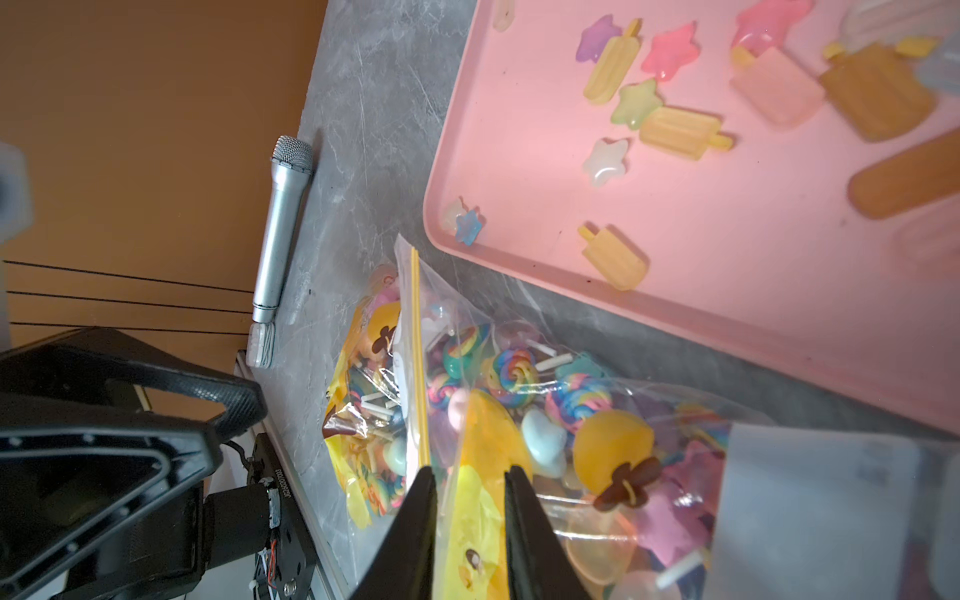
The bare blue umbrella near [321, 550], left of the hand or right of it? no bare blue umbrella in view
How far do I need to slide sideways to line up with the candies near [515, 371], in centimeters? right by 2.0
